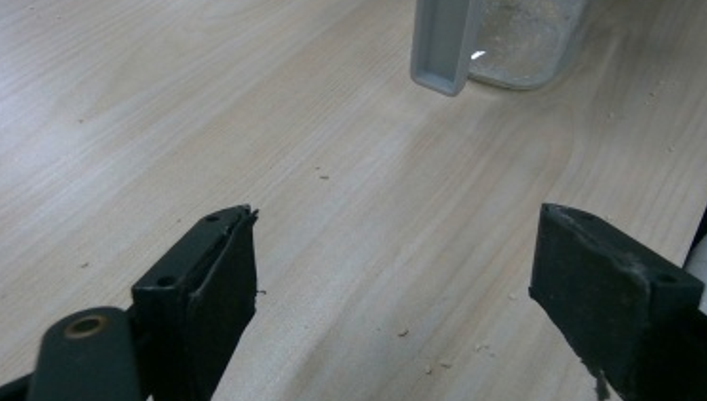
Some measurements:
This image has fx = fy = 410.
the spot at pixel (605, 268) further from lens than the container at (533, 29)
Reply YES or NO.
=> NO
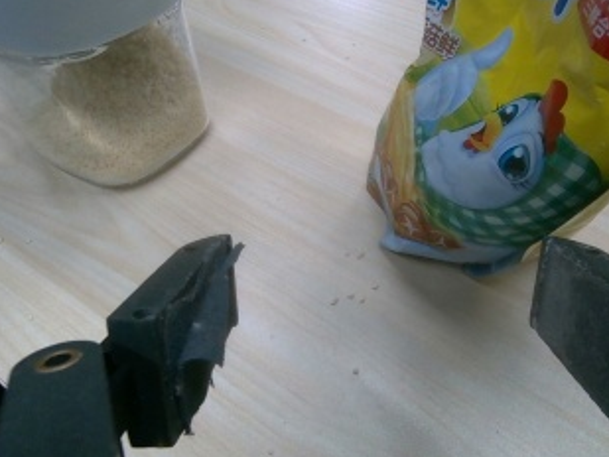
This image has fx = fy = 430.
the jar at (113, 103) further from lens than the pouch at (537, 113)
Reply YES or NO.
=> YES
